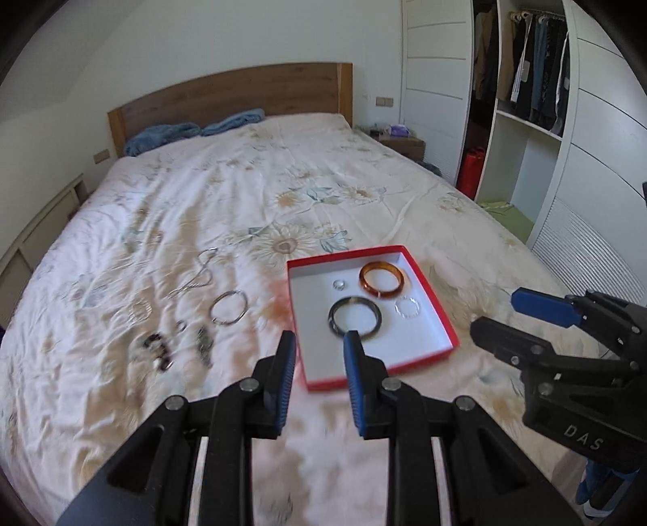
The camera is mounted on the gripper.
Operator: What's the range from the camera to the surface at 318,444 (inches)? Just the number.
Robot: 9.1
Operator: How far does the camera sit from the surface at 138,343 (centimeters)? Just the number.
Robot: 31.2
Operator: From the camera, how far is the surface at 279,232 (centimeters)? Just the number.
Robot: 51.4
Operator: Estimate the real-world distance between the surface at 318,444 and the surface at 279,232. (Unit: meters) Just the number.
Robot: 0.405
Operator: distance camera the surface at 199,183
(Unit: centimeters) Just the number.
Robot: 74.8
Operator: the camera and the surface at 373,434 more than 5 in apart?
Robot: no
